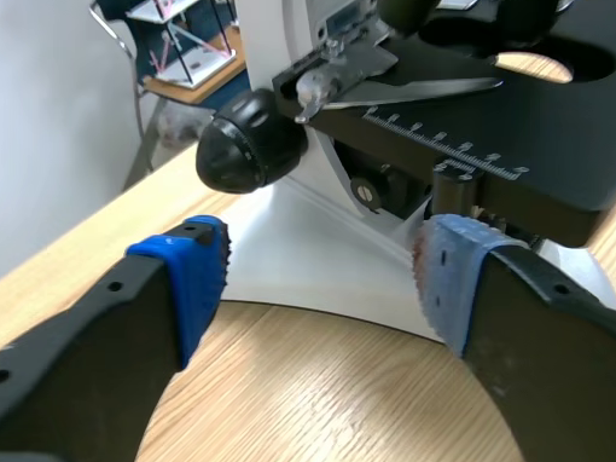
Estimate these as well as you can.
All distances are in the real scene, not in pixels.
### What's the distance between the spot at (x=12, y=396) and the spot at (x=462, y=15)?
8.7in

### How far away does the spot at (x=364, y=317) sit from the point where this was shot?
Its depth is about 12.3in.

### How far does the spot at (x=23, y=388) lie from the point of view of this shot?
Somewhere near 2.6in.

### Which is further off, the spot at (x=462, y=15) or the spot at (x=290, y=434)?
The spot at (x=290, y=434), by depth.

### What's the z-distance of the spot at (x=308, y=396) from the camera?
It's about 11.9in away.

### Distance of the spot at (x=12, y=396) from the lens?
Approximately 2.6in.

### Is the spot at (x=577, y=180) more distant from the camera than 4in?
yes

